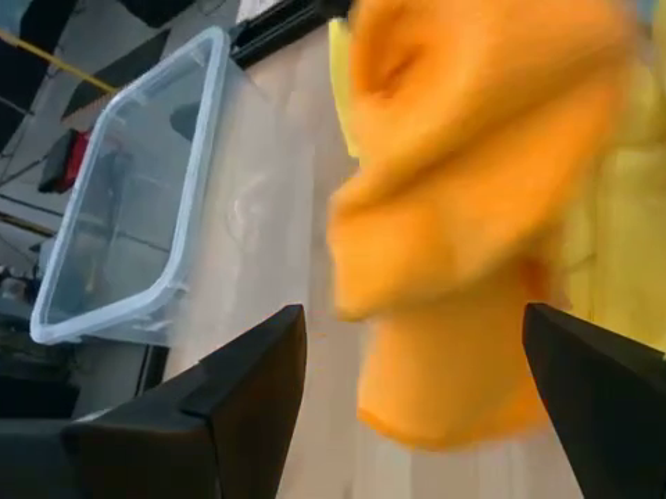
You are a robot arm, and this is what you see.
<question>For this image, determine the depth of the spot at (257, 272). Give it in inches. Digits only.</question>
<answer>14.3</answer>
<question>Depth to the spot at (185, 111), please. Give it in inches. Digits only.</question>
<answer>18.9</answer>
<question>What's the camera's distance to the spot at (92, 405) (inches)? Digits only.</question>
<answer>85.6</answer>
